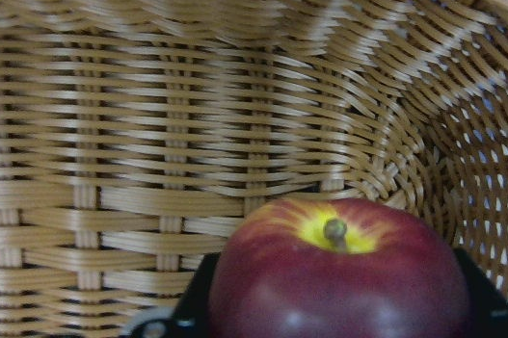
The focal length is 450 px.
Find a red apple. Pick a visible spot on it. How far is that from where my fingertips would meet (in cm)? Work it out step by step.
Where the fingertips would meet: pixel (331, 268), depth ≈ 16.0 cm
Red apple: pixel (349, 268), depth ≈ 13.0 cm
Ahead = object depth - fingertip depth = 13.0 - 16.0 = -3.0 cm
Right of the fingertips ≈ 0.3 cm
Down from the fingertips ≈ -1.1 cm
Straight-line distance = √(ahead² + right² + down²) = √((-3.0)² + 0.3² + (-1.1)²) = 3.2 cm
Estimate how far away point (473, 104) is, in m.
0.180
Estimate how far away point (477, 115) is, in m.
0.182
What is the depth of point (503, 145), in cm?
18.1
